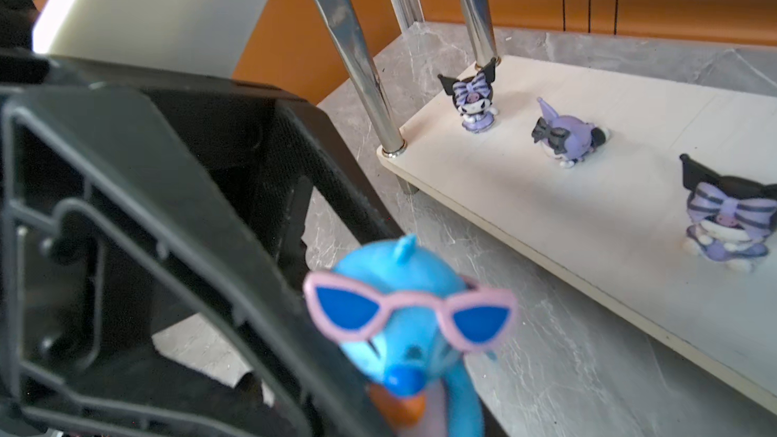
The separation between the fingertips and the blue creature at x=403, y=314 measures 2.1 inches.
